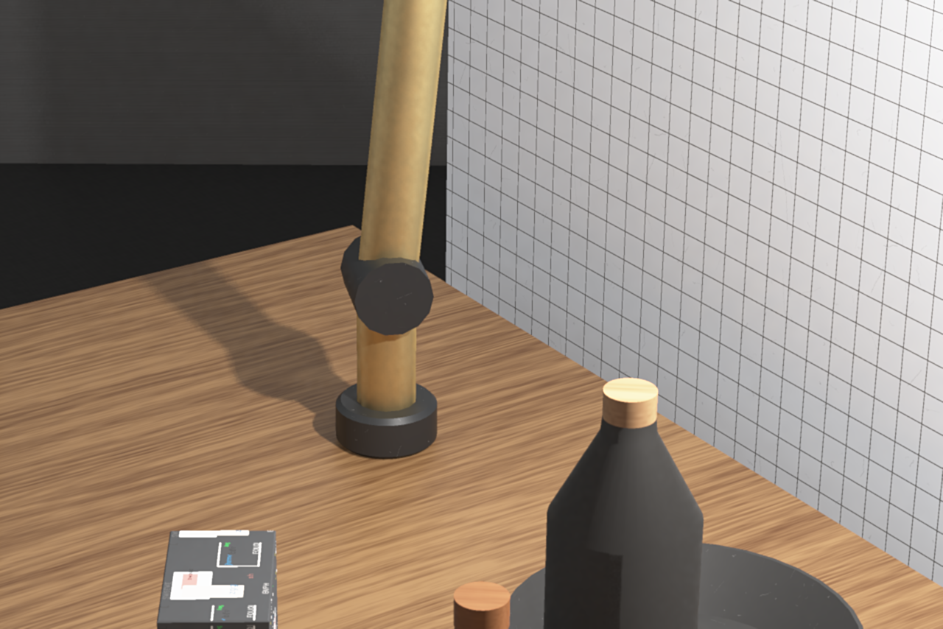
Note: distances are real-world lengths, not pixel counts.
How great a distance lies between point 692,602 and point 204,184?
3.617 metres

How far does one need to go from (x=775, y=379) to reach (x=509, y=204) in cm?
38.4

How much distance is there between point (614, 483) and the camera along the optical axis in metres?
1.440

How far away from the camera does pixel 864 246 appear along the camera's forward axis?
203.5 centimetres

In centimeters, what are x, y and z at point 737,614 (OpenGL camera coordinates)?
(18.3, -20.7, -181.6)

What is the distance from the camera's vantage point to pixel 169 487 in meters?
1.990

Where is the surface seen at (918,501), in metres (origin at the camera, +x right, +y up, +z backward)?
(0.348, -0.145, -2.049)

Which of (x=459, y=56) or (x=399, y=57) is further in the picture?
(x=459, y=56)

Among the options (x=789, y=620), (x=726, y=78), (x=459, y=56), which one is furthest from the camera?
(x=459, y=56)

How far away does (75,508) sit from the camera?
6.424 ft

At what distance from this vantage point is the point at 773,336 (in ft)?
7.070

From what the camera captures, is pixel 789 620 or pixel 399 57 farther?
pixel 399 57

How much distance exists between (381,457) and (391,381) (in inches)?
2.33

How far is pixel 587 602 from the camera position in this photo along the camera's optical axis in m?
1.456

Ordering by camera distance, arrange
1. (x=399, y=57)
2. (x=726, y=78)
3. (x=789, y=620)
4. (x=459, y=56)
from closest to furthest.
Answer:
(x=789, y=620) < (x=399, y=57) < (x=726, y=78) < (x=459, y=56)

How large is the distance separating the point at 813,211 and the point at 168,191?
9.933ft

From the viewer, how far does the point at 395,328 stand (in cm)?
199.5

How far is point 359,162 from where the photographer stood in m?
5.116

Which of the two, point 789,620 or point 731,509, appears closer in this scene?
point 789,620

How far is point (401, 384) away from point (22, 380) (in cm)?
33.8

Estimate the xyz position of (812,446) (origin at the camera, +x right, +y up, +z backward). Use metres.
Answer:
(0.278, -0.108, -2.145)

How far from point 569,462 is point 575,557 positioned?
58.7 cm

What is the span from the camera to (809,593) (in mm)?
1787
